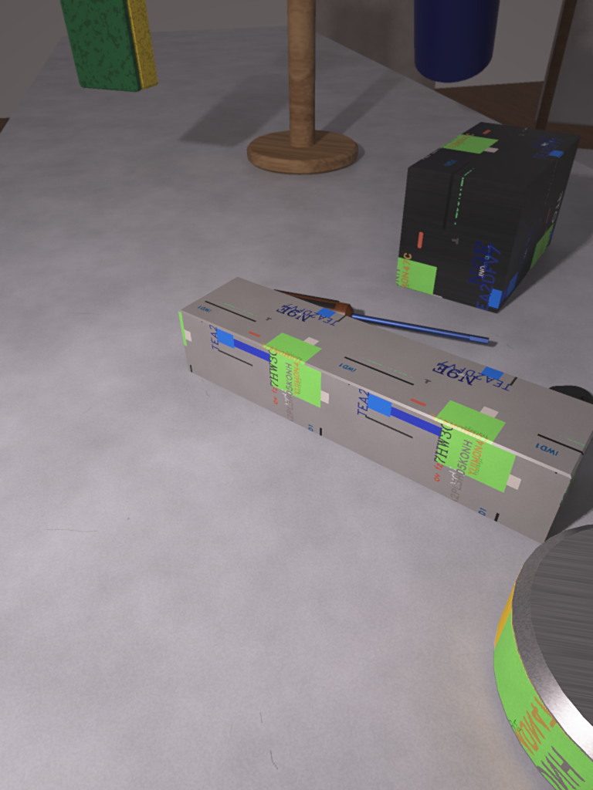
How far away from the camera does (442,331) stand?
319 mm

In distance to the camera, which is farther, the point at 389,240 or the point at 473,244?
the point at 389,240

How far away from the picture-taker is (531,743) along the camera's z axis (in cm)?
15.5

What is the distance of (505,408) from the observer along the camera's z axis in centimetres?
22.1

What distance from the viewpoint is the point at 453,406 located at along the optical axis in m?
0.222

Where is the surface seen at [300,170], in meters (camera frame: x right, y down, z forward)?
(0.004, -0.219, 0.552)

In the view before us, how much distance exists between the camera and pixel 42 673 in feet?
0.598

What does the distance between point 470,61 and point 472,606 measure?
0.541 metres

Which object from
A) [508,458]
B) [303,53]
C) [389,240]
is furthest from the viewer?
[303,53]

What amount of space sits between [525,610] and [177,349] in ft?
0.749

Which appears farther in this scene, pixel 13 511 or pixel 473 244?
pixel 473 244

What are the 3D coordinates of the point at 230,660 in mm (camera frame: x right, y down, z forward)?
(-22, 87, 185)

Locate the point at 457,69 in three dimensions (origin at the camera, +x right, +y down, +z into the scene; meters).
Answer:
(0.158, -0.320, 0.553)

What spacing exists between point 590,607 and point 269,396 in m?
0.161

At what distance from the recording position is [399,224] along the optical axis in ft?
1.508

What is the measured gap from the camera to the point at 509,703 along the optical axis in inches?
6.41

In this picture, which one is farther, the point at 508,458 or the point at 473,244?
the point at 473,244

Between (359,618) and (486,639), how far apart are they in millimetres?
42

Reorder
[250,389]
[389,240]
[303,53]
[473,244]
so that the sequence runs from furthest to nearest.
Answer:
1. [303,53]
2. [389,240]
3. [473,244]
4. [250,389]

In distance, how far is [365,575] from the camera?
0.209 m

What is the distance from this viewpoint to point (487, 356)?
315mm

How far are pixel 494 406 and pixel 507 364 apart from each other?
9.7 cm

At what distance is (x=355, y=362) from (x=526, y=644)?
0.129 meters
